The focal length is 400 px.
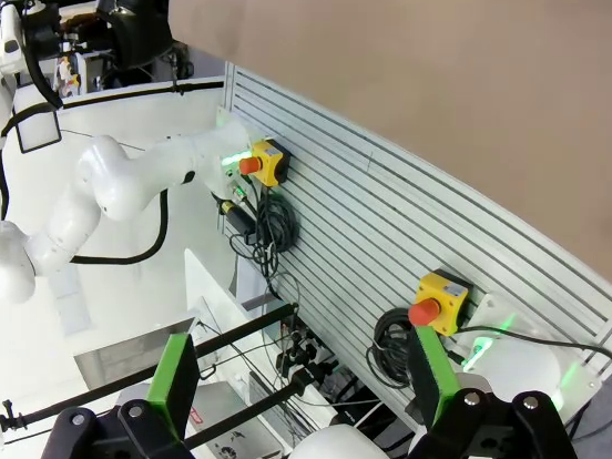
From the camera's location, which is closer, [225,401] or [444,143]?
[444,143]

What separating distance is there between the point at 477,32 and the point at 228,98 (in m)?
0.781

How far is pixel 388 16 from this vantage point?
1.401 feet

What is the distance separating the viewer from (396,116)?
1.542 feet

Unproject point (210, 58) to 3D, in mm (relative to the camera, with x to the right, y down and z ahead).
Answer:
(-652, -1171, 2524)

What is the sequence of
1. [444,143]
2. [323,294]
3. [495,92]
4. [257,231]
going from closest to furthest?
1. [495,92]
2. [444,143]
3. [323,294]
4. [257,231]

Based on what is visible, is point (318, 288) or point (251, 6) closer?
point (251, 6)

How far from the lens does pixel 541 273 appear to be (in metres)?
0.503

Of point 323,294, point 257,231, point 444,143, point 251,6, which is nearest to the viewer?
point 444,143

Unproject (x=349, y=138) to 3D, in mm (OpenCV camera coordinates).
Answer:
(82, -169, 729)

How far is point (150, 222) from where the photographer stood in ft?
6.748

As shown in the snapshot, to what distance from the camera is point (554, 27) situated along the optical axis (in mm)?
287

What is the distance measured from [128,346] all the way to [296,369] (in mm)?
425

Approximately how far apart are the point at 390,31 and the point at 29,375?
2472mm

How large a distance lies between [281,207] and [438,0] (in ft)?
2.094

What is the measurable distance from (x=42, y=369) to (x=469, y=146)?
2451mm

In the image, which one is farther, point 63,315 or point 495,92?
point 63,315

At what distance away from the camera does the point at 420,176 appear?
24.88 inches

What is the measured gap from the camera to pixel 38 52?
49.2 cm

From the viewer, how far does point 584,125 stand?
0.978 ft

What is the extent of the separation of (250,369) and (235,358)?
64 millimetres

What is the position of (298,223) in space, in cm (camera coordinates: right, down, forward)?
(-1.7, -1.4, 93.8)

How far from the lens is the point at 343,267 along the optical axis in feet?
2.804
